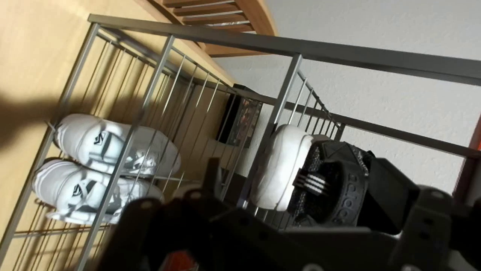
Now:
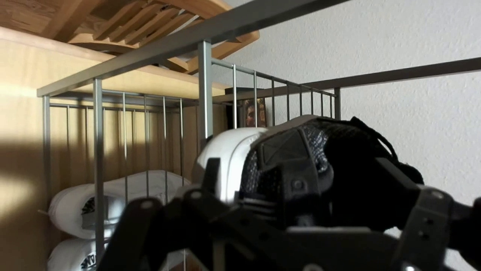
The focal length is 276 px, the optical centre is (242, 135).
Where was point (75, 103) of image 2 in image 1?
[115, 41]
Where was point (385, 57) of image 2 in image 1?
[374, 114]
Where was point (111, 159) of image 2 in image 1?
[121, 102]
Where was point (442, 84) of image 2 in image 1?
[409, 154]
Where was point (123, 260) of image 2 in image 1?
on the gripper
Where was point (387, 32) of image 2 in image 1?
[384, 96]
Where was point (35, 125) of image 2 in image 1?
[74, 44]
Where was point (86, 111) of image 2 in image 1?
[120, 52]
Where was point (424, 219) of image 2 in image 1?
on the gripper
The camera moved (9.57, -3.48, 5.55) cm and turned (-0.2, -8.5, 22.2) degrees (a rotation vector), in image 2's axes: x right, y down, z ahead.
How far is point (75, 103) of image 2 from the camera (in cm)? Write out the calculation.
Same point in image 1: (115, 41)
Lens distortion: small
Without the rotation = (115, 41) rotated by (0.2, 8.5, -22.2) degrees = (137, 90)
Shift in x = 137 - 75 = 62 px
Pixels from centre = 137 - 242 = -105 px
Depth = (focal length * move right - pixels from centre * move ahead) / shift = (276 * 9.57 - (-105) * 5.55) / 62 = (2641.32 - (-582.75)) / 62 = 3224.07 / 62 = 52.0 cm
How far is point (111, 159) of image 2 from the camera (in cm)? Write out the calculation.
Same point in image 1: (121, 102)
Lens distortion: small
Without the rotation = (121, 102) rotated by (0.2, 8.5, -22.2) degrees = (163, 141)
Shift in x = 163 - 111 = 52 px
Pixels from centre = 163 - 242 = -79 px
Depth = (focal length * move right - pixels from centre * move ahead) / shift = (276 * 9.57 - (-79) * 5.55) / 52 = (2641.32 - (-438.45)) / 52 = 3079.77 / 52 = 59.2 cm
